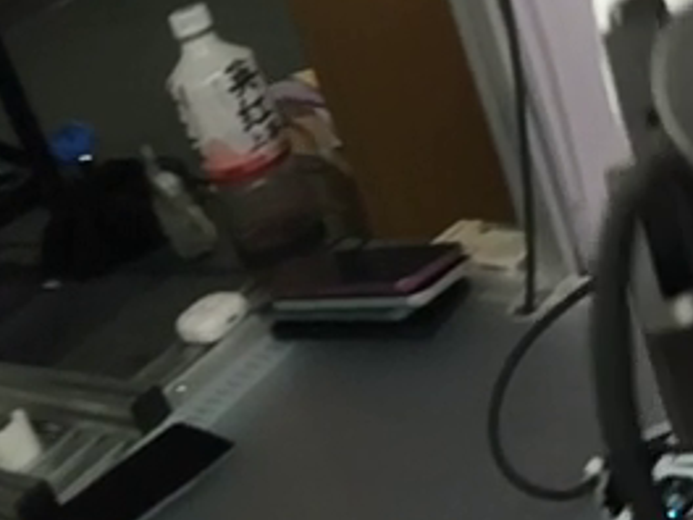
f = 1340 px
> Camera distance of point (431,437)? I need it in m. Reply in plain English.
The range from the camera to point (431,437) is 0.801 m.
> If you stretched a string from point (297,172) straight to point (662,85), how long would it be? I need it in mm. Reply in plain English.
The estimated distance from point (662,85) to point (297,172) is 947 mm.
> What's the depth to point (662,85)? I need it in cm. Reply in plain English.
Looking through the camera, point (662,85) is about 14.6 cm away.
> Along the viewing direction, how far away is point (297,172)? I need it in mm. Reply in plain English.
Seen from the camera, point (297,172) lies at a depth of 1089 mm.
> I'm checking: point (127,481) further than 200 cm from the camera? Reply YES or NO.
NO
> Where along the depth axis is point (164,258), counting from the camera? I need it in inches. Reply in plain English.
Looking through the camera, point (164,258) is about 139.8 in away.
